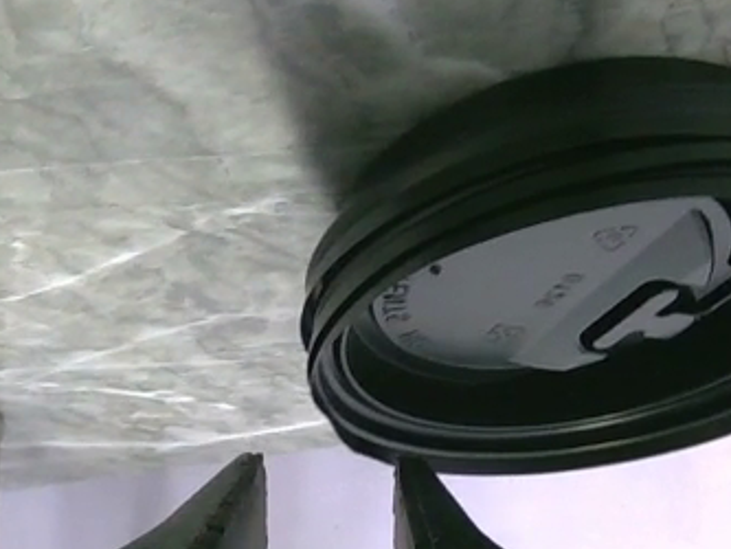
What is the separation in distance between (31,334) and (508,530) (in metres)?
0.21

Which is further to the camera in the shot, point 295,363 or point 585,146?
point 295,363

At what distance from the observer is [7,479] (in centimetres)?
30.4

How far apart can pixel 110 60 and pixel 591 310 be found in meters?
0.09

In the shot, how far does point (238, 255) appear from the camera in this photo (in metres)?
0.16

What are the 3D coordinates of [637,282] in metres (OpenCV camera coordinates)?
(0.045, 0.001, 0.144)

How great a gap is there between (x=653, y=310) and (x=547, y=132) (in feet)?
0.20

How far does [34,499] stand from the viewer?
36.9 centimetres

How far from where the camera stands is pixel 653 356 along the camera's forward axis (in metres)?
0.17

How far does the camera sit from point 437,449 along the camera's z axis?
170mm

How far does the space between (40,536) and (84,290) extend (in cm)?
24.0

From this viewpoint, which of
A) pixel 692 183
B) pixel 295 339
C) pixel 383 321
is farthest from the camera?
pixel 295 339

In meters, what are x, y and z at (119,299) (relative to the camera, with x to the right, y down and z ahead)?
(-0.049, 0.005, 0.174)

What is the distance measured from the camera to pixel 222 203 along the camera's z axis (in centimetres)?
14.3

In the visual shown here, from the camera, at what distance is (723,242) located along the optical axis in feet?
0.46

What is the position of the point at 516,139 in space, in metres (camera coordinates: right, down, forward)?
(0.018, -0.016, 0.107)

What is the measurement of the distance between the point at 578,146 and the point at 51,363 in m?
0.14

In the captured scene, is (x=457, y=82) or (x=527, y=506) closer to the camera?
(x=457, y=82)

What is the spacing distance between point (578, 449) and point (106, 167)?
0.11 m

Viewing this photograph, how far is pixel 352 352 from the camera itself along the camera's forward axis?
0.15 meters

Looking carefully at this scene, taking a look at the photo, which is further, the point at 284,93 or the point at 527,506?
the point at 527,506

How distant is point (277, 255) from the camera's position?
0.16 metres

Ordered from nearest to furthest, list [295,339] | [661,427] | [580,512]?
[661,427]
[295,339]
[580,512]
